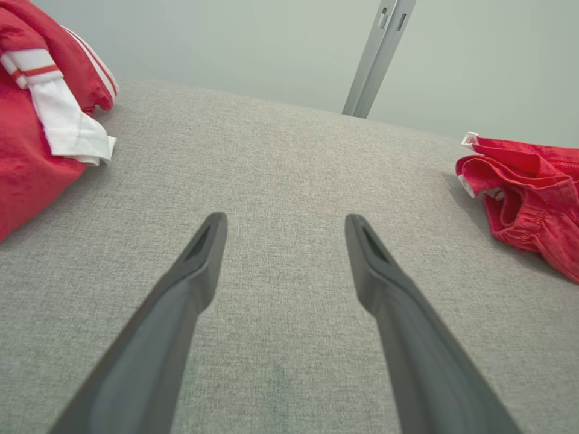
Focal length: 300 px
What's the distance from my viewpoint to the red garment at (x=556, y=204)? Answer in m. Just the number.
0.243

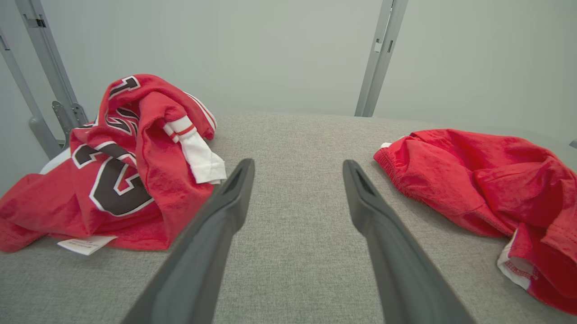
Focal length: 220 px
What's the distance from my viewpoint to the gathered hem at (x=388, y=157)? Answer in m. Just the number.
0.280

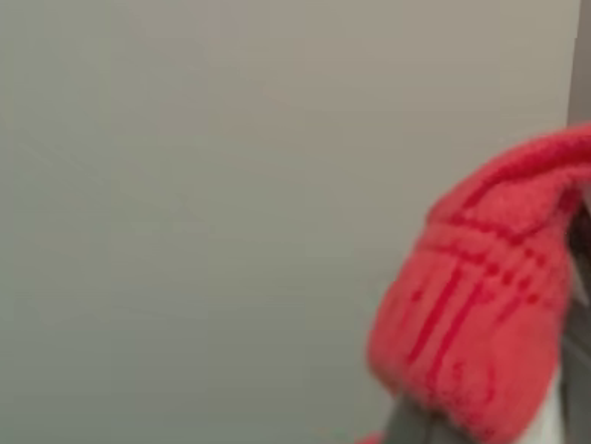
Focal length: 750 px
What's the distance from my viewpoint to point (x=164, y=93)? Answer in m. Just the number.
0.343

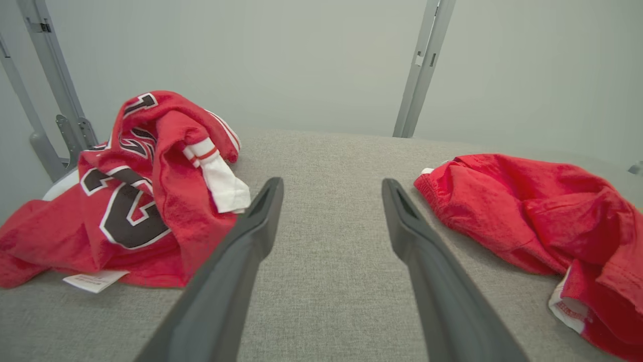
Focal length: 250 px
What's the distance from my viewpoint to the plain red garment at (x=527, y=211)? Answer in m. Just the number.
0.239

